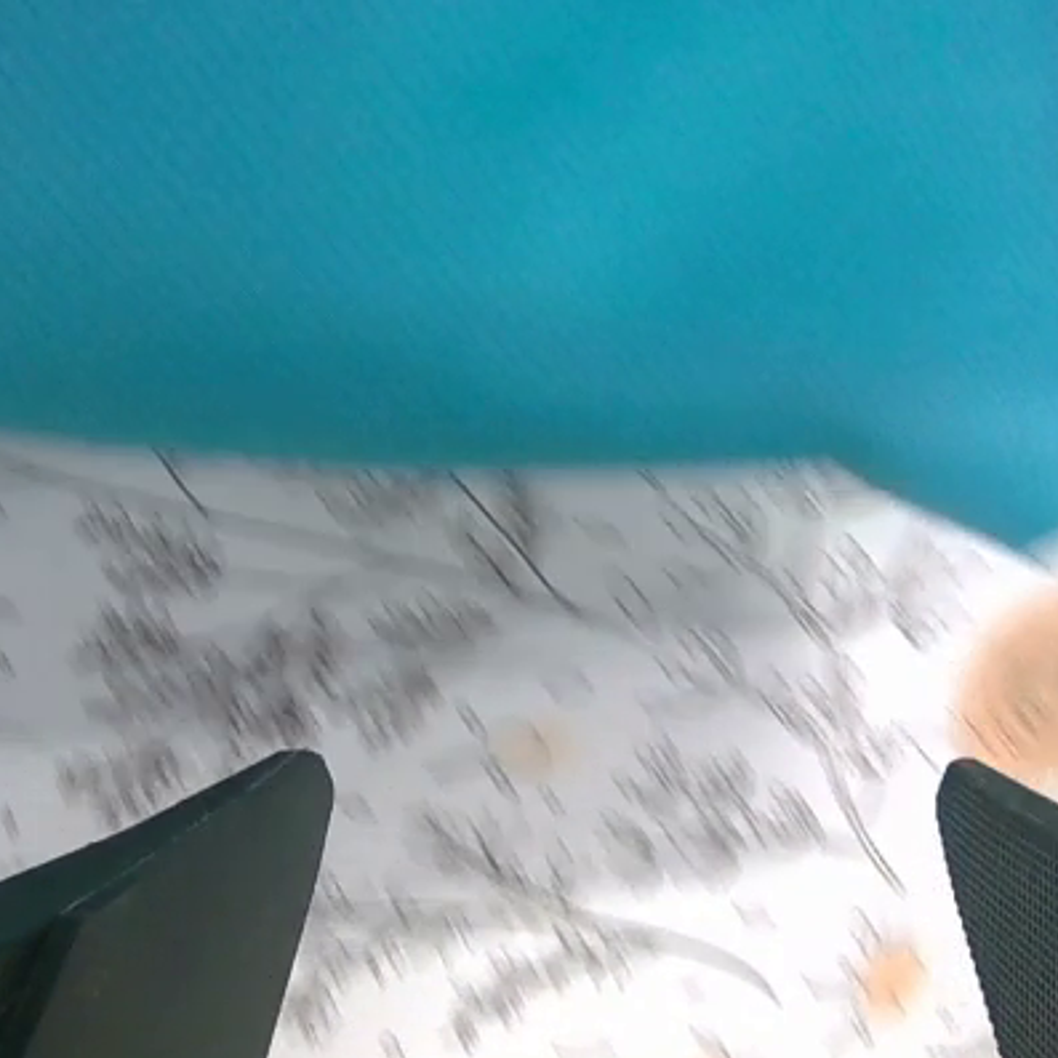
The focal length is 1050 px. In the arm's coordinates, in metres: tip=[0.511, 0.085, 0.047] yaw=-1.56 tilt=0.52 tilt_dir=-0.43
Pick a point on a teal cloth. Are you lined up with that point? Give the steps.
Teal cloth: pixel (427, 233)
Going straight down, the gripper lands at: (594, 707)
Gap right in the picture ≈ -0.021 m
Gap up in the picture ≈ 0.072 m
Picture right, in the arm's axes = (cos(yaw), sin(yaw)) = (cos(-1.56), sin(-1.56)) = (0.011, -1.000)
Picture up, in the arm's axes = (-sin(yaw), cos(yaw)) = (1.000, 0.011)
Move = gap right * picture right + gap up * picture up = -0.021 * (0.011, -1.000) + 0.072 * (1.000, 0.011) = (0.072, 0.022) m
New position = tip + move = (0.511, 0.085) + (0.072, 0.022) = (0.583, 0.107) m
Length of the move = sqrt(0.072^2 + 0.022^2) = 0.075 m
Lined up (within 0.02 m)? 0.075 >= 0.02, so no
